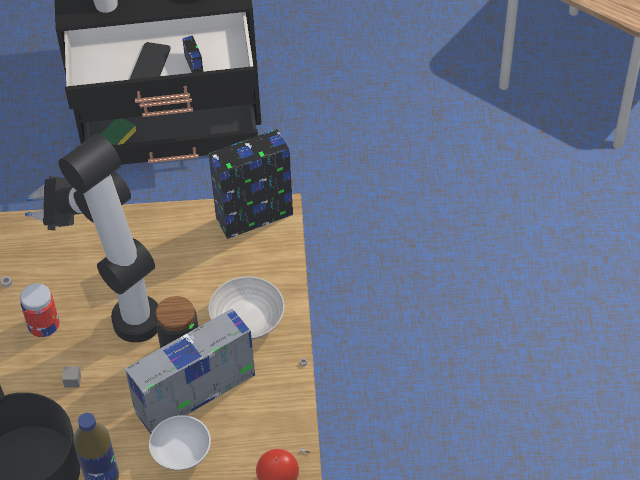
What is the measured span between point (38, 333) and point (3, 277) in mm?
168

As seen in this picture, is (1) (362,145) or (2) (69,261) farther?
(1) (362,145)

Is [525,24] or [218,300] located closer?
[218,300]

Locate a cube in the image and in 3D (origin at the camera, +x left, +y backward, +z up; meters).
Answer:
(71, 376), at (0.474, -2.878, -0.260)

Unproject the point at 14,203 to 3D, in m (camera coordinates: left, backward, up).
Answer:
(0.836, -4.134, 0.100)

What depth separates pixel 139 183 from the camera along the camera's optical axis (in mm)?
4169

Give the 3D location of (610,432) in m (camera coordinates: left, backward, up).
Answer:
(-0.704, -3.658, -0.466)

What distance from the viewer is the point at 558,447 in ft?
11.927

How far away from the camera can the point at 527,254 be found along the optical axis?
3992 millimetres

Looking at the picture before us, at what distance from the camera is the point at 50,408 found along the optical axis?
9.093 ft

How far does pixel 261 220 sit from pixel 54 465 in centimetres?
67.1

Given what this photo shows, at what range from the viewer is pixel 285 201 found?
3.100 meters

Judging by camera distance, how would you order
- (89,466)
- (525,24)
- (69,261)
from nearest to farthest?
(89,466) < (69,261) < (525,24)

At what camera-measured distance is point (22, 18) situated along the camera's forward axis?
4.577m

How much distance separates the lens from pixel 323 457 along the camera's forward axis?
363.2 centimetres

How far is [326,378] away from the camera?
3768 mm

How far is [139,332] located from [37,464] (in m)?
0.323

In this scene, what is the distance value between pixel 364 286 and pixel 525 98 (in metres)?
0.812
